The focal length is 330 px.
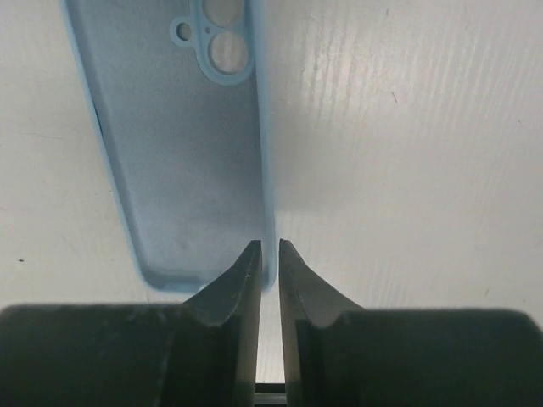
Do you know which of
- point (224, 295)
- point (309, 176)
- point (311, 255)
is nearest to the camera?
point (224, 295)

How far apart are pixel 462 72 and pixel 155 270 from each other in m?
0.18

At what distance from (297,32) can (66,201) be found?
0.14 meters

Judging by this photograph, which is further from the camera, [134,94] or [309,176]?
[309,176]

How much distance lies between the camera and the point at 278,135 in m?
0.16

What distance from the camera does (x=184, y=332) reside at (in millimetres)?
34

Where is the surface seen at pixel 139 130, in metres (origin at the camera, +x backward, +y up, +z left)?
(-0.154, 0.037, 0.062)

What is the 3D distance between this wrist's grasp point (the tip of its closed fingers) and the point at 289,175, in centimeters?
4.0

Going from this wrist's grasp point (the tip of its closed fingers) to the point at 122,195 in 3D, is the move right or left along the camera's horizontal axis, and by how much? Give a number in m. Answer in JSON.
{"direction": "left", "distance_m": 0.075}

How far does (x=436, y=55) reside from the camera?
145mm

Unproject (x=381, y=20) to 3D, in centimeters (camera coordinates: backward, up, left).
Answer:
(-13.8, 7.9, -4.6)

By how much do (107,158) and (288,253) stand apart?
10.3 cm

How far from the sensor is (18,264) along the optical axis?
0.18 m

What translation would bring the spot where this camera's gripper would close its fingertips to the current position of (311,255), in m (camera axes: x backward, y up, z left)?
(-0.039, -0.010, -0.024)

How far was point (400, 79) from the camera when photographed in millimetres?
149

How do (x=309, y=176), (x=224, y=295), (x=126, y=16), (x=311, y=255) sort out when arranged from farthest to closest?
(x=311, y=255)
(x=309, y=176)
(x=126, y=16)
(x=224, y=295)

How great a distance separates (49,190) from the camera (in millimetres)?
166

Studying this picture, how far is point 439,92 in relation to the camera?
0.498ft

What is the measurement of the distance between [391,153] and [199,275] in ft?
0.40

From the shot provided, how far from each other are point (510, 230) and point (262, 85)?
0.16m

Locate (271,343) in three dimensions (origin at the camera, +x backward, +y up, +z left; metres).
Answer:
(-0.217, -0.089, 0.001)

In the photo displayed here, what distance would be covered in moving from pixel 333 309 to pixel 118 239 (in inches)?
5.67

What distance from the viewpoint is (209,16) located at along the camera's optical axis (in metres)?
0.14

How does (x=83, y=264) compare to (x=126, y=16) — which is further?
(x=83, y=264)

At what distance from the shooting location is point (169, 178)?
0.16 meters

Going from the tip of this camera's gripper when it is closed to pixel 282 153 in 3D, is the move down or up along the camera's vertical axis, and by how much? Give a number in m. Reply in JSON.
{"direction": "up", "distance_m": 0.044}

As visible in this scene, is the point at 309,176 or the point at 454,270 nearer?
the point at 309,176
